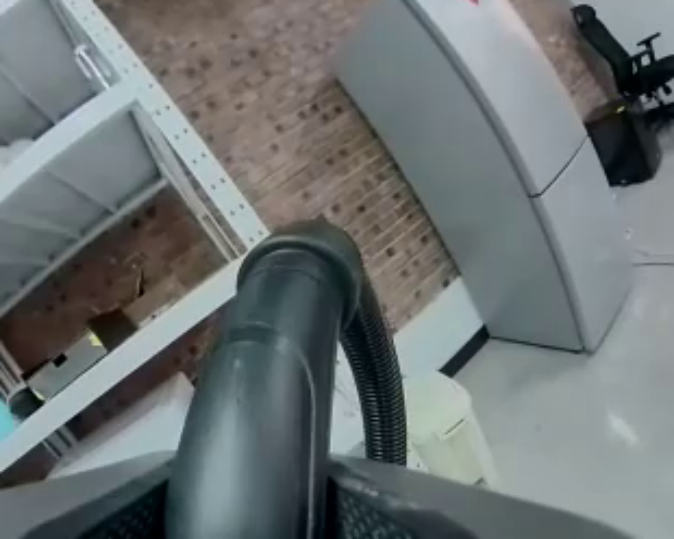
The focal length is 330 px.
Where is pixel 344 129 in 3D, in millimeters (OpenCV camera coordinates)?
(50, -616, 1421)

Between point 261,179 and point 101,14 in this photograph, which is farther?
point 261,179

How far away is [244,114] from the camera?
1247 millimetres

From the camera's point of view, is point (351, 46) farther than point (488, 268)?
No

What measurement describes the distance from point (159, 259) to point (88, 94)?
0.687 m

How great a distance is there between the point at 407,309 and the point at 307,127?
911 mm

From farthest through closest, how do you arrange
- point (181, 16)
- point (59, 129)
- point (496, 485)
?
point (181, 16) → point (496, 485) → point (59, 129)

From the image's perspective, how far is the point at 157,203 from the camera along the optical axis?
109.6 cm

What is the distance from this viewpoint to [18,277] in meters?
0.766

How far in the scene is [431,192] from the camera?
54.75 inches

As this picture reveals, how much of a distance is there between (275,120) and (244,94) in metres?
0.170

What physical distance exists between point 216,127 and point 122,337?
93.8 cm

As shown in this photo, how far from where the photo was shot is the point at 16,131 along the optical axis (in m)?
0.726

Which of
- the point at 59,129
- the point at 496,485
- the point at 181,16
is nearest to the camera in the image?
the point at 59,129

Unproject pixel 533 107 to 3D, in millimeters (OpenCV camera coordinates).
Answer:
(674, -531, 1024)

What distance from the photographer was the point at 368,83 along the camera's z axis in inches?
48.79

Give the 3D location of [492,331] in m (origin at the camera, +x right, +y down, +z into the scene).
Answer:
(0.775, 0.294, 1.611)

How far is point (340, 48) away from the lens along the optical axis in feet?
3.973

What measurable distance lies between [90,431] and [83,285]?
58.4 cm

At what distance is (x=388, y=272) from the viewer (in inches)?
58.18

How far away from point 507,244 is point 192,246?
1181mm

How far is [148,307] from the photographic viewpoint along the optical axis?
30.06 inches

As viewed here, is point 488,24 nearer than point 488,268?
Yes
